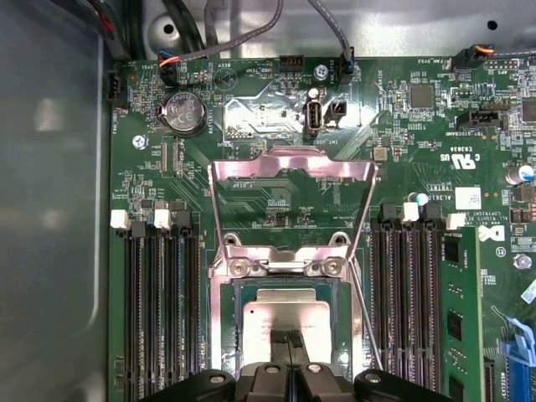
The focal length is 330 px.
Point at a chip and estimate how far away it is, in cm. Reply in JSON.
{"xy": [421, 95], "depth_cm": 17.1}
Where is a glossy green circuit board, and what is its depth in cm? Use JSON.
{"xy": [404, 102], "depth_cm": 17.1}
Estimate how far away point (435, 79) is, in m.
0.172
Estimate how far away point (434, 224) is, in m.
0.155
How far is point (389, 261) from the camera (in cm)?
16.5
